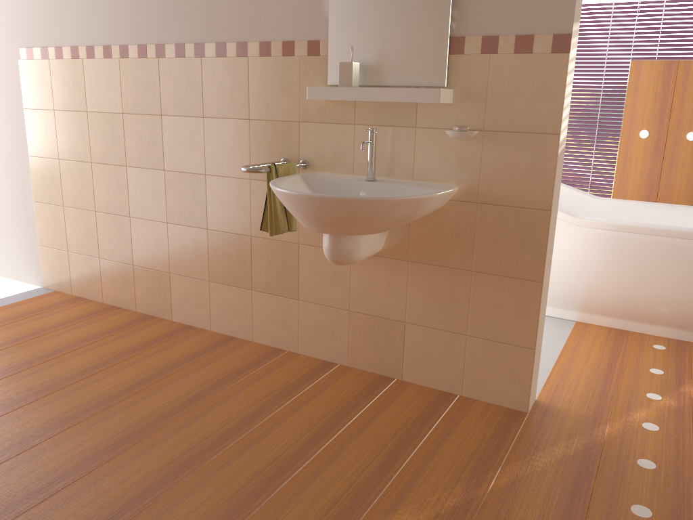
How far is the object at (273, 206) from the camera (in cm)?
248.0
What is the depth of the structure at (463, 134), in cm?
219.4
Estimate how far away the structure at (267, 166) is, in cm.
247.7
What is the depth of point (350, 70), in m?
2.28
